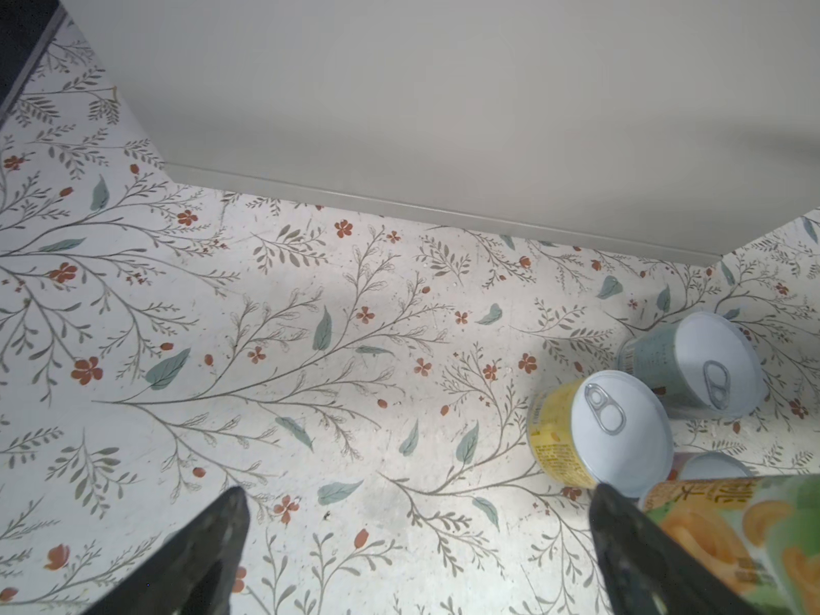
Give the horizontal offset in the image from the fingertips to the white-capped can at (599, 424). Give it in inches. Digits only. Count left as positive. -> -4.8
What's the depth of the white-capped can at (599, 424) in this frame? Give it in inches. Digits only. -> 9.0
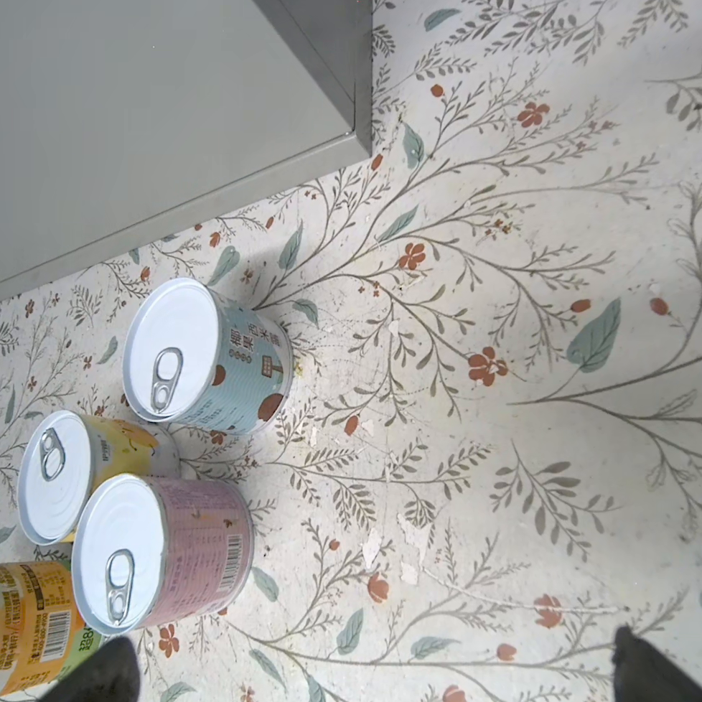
Give the horizontal offset in the image from the fingertips to the white-lidded can at (166, 537). Give it in inches. Digits only. Positive means left. -> 4.0
What's the depth of the white-lidded can at (166, 537) in this frame? Give it in inches. Digits only. -> 9.2
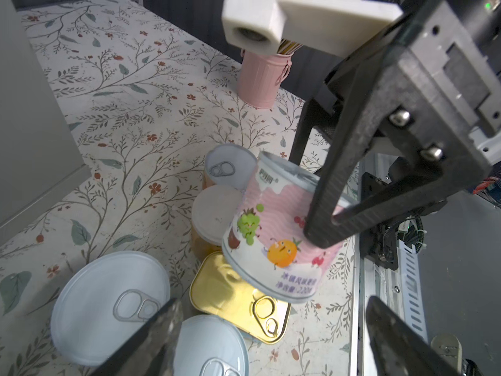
Give the horizontal offset in the image from the fingertips to the pink pencil cup. Give it in inches. Digits only. Positive means left. -> 0.4
What's the depth of the pink pencil cup in this frame? Give it in inches. Digits only. -> 16.3
